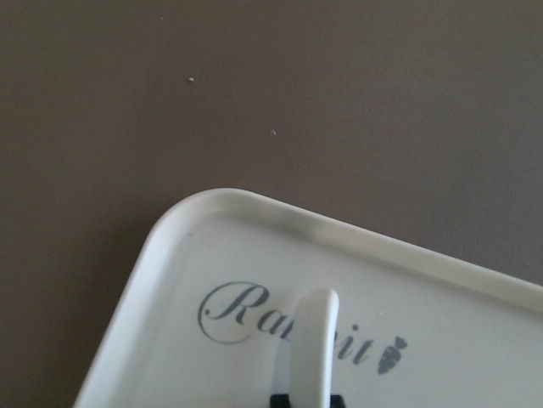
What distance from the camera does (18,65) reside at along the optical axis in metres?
0.203

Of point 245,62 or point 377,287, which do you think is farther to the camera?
point 245,62

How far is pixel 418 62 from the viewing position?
21.1 centimetres

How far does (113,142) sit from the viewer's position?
0.192 meters

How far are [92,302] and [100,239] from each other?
0.091 feet

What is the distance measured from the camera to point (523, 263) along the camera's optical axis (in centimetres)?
17.9

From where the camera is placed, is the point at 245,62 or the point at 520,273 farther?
the point at 245,62

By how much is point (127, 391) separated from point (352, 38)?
20.3 centimetres

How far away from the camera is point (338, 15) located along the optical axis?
0.219m

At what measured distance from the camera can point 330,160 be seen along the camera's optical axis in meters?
0.193

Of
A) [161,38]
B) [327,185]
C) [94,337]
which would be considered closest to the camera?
[94,337]

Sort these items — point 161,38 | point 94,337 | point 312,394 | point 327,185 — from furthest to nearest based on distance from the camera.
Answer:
point 161,38
point 327,185
point 94,337
point 312,394

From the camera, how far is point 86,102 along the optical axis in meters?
0.198

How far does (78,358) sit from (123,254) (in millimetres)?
46

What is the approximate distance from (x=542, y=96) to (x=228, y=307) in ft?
0.641

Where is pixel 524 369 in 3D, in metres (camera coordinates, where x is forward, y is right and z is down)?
(0.165, 0.107, 0.071)

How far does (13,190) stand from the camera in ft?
0.602

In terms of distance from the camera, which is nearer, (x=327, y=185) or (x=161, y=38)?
(x=327, y=185)

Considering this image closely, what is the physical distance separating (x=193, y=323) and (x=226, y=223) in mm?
45

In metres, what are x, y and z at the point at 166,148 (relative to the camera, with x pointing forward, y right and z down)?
(0.192, -0.051, -0.027)

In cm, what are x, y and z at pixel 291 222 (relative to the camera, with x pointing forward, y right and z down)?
(17.8, 0.9, 0.9)

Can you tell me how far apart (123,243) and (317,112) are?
11.4cm

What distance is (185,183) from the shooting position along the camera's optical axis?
18.7 cm
